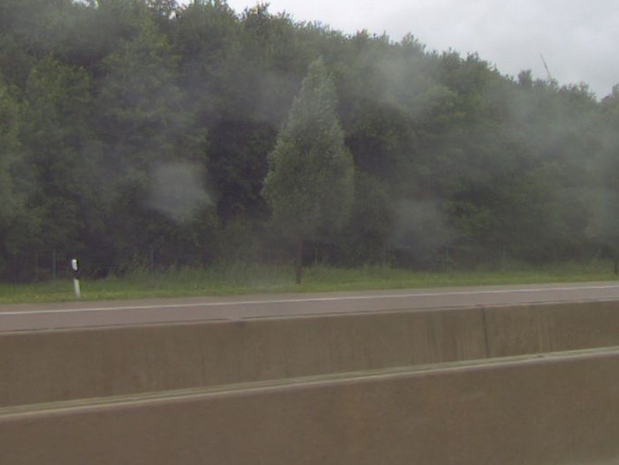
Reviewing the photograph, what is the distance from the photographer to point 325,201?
134ft

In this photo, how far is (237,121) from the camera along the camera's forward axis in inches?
2054

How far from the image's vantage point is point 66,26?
5083cm

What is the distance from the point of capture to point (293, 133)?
40802 millimetres

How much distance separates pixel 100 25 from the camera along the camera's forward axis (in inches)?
1985

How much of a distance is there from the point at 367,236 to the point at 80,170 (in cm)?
1975

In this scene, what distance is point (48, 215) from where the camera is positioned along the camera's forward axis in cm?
4120

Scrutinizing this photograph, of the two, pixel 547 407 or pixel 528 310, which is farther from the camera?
pixel 528 310

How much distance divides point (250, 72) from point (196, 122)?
462 cm

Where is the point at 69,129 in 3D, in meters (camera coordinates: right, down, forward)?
(-12.46, -5.14, 44.62)

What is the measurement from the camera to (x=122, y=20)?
2007 inches

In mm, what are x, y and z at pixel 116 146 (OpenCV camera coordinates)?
(-10566, -4538, 47308)

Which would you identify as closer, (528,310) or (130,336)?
(130,336)

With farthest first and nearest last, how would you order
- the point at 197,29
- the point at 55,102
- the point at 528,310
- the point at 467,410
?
the point at 197,29, the point at 55,102, the point at 528,310, the point at 467,410

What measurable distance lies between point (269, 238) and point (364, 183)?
668cm

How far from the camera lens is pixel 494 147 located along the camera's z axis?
61734 mm

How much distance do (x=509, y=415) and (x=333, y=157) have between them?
122 ft

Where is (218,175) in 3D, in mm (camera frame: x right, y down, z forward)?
(-5388, -3192, 51783)

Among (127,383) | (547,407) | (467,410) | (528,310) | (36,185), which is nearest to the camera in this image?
(467,410)

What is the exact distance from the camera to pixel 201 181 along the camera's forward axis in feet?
171

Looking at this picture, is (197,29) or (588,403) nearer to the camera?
(588,403)

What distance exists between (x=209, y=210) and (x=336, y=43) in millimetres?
24509

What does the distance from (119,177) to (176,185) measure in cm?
314
